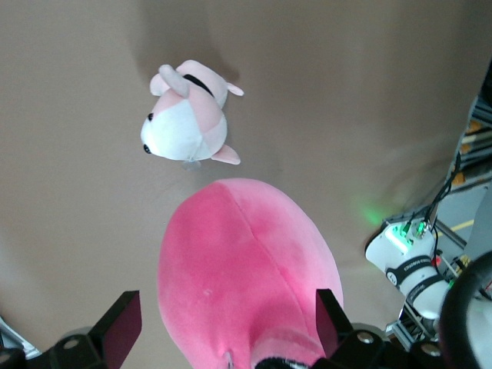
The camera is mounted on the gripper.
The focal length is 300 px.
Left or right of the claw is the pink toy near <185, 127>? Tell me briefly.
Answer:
It's left for the pink toy near <185, 127>.
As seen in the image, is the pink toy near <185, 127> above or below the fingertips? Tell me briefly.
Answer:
In the image, the pink toy near <185, 127> is above the fingertips.
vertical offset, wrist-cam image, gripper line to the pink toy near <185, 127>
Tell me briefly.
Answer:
The pink toy near <185, 127> is 107 millimeters up.
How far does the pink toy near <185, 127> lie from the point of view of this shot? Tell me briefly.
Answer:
I'd say 364 millimeters.
